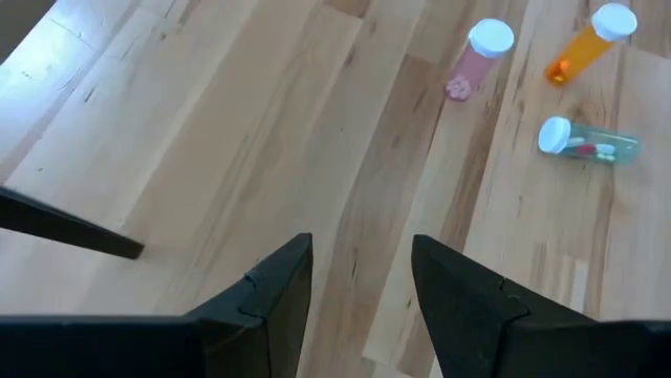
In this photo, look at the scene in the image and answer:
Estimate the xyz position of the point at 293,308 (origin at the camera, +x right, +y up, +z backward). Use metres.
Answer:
(-0.010, -0.025, -0.074)

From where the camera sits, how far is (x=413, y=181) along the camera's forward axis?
248 millimetres

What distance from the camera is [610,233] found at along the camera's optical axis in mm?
245

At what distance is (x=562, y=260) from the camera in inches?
9.35

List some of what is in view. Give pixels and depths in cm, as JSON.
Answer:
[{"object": "pink bottle", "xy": [477, 57], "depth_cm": 22.3}]

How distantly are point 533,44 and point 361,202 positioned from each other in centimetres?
21.1

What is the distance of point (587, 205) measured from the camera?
9.88 inches

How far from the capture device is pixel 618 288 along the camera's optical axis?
0.767 ft

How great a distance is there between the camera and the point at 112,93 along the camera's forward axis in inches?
10.04

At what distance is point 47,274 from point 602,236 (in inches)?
14.93

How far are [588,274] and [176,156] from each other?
303 millimetres

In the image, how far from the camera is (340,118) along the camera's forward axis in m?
0.260

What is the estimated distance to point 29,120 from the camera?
24.4 centimetres

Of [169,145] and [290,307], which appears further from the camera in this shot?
[169,145]

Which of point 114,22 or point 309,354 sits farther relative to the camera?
point 114,22

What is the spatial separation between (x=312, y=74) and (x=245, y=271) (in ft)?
0.521

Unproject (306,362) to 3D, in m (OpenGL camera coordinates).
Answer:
(-0.019, -0.105, -0.209)

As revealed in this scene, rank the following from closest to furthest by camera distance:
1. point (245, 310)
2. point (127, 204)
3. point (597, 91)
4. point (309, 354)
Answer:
point (245, 310)
point (309, 354)
point (127, 204)
point (597, 91)
